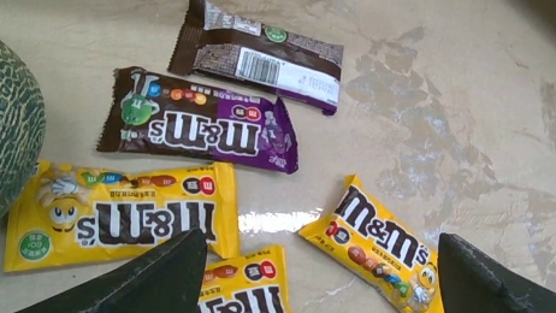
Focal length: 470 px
Exchanging the purple packet located at (163,114) with the yellow packet located at (75,216), does the purple packet located at (163,114) travel toward the image's right or left side? Format: JSON Answer: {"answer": "left"}
Would pushing the purple packet located at (163,114) toward the yellow packet located at (75,216) send it rightward in this image? Format: JSON Answer: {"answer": "no"}
